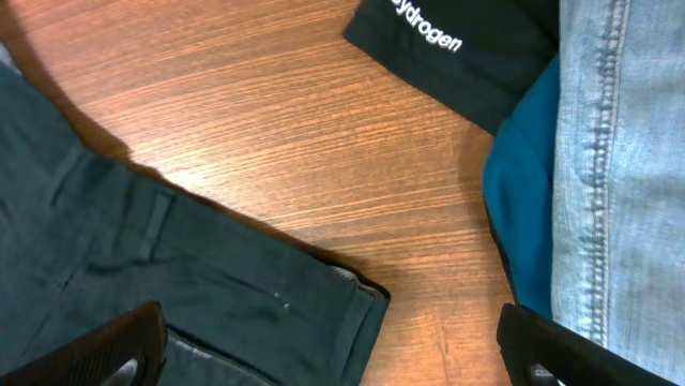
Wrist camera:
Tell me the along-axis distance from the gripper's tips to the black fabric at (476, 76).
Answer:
About 0.127 m
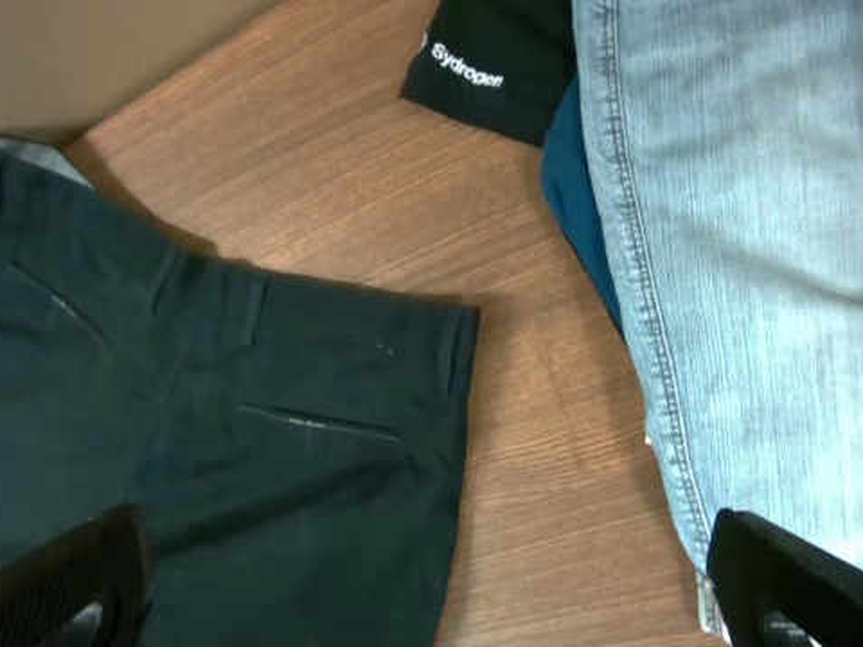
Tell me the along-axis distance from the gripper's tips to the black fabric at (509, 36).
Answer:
About 0.327 m
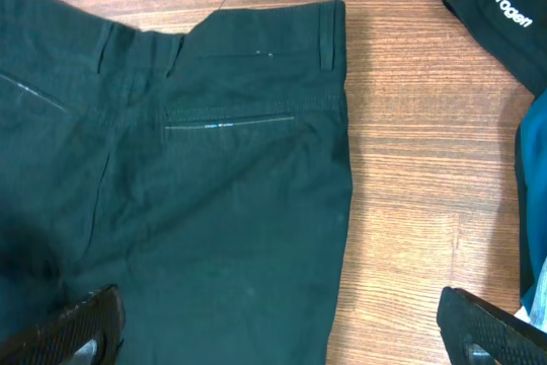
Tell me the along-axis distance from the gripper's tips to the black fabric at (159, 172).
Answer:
About 0.219 m
